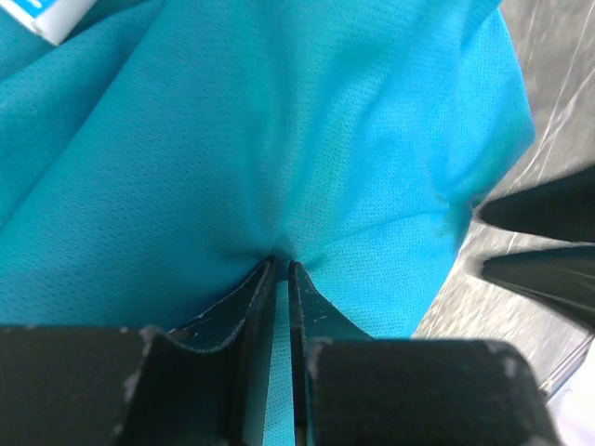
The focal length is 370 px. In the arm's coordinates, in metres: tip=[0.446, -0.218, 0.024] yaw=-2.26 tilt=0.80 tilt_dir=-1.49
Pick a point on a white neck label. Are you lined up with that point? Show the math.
White neck label: pixel (56, 14)
Going straight down, the gripper lands at: (281, 268)
Error right in the image ≈ -0.063 m
Error up in the image ≈ 0.086 m
Image right, in the arm's axes = (cos(yaw), sin(yaw)) = (cos(-2.26), sin(-2.26)) = (-0.636, -0.772)
Image up, in the arm's axes = (-sin(yaw), cos(yaw)) = (0.772, -0.636)
Move = error right × image right + error up × image up = -0.063 × (-0.636, -0.772) + 0.086 × (0.772, -0.636) = (0.106, -0.006) m
New position = tip + move = (0.446, -0.218) + (0.106, -0.006) = (0.552, -0.224) m
Length of the move = √(0.106² + (-0.006)²) = 0.106 m
Lined up (within 0.02 m)? 0.106 ≥ 0.02, so no
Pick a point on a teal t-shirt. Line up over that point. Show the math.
Teal t-shirt: pixel (233, 158)
Going straight down, the gripper lands at: (281, 268)
Error right in the image ≈ -0.021 m
Error up in the image ≈ 0.047 m
Image right, in the arm's axes = (cos(yaw), sin(yaw)) = (cos(-2.26), sin(-2.26)) = (-0.636, -0.772)
Image up, in the arm's axes = (-sin(yaw), cos(yaw)) = (0.772, -0.636)
Move = error right × image right + error up × image up = -0.021 × (-0.636, -0.772) + 0.047 × (0.772, -0.636) = (0.050, -0.014) m
New position = tip + move = (0.446, -0.218) + (0.050, -0.014) = (0.496, -0.232) m
Length of the move = √(0.050² + (-0.014)²) = 0.052 m
Lined up to begin with (within 0.02 m)? 0.052 ≥ 0.02, so no
